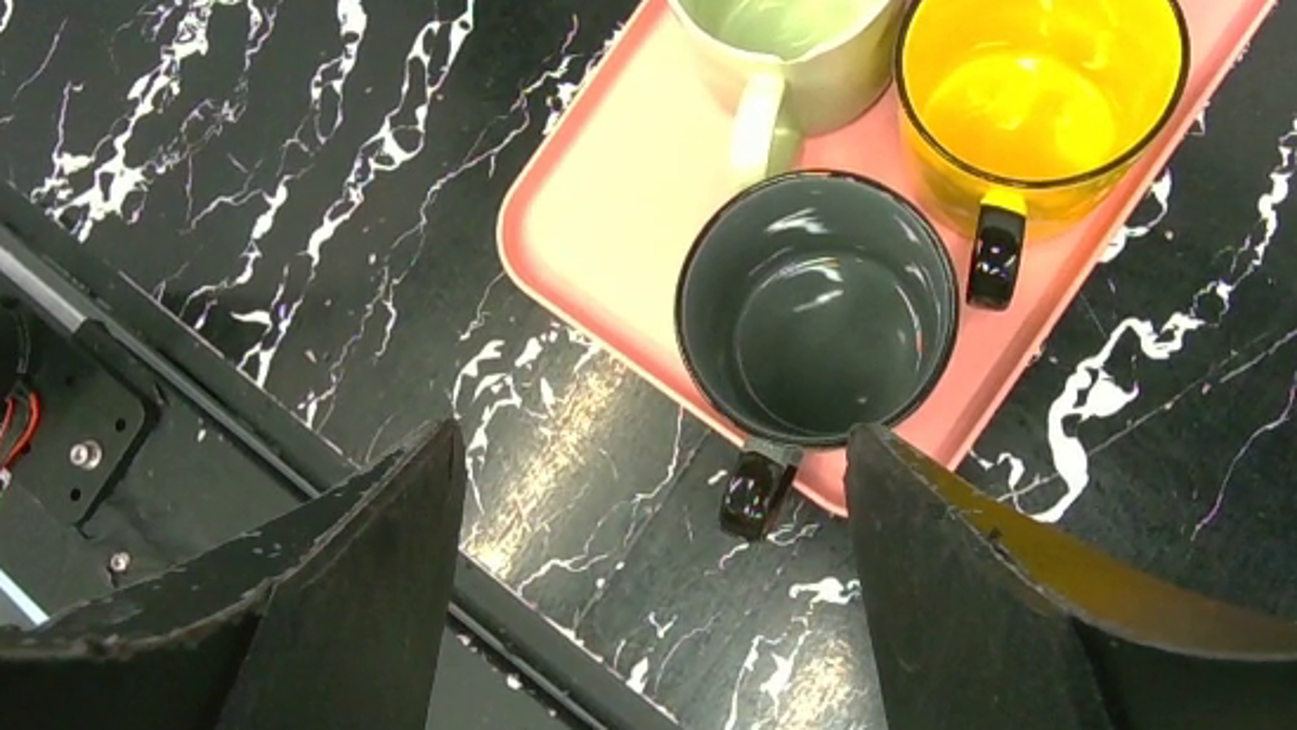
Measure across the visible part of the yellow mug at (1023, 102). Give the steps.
Physical size ≈ 8.6 cm
Edges: (913, 4), (1114, 183)
Apparent size = √((1114 − 913)² + (183 − 4)²) = 269 px
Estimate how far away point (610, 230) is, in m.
0.407
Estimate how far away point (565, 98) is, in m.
0.426
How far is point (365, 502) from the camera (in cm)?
10.8
